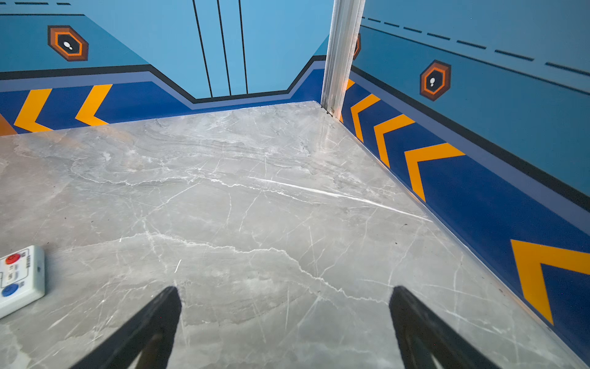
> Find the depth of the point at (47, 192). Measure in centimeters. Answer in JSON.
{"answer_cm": 24.8}
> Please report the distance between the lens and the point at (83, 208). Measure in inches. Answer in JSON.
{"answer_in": 9.2}
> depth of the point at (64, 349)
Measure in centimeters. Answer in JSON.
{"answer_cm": 14.8}
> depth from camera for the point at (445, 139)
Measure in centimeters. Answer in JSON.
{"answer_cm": 27.9}
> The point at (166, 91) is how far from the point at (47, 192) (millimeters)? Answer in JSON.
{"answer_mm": 229}
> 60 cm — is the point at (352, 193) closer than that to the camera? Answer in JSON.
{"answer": true}
